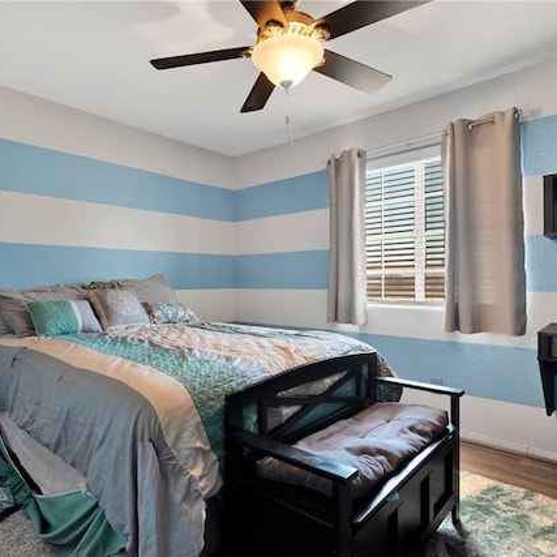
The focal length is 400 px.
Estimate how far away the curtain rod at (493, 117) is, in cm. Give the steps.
Endpoints: (467, 124), (520, 113)
Actual span ≈ 36.8 cm
Span in pixels = sqrt((520 - 467)^2 + (124 - 113)^2) = 54 px
Distance from the camera = focal length * actual span / span in pixels = 400 * 36.8 / 54 = 272.6 cm
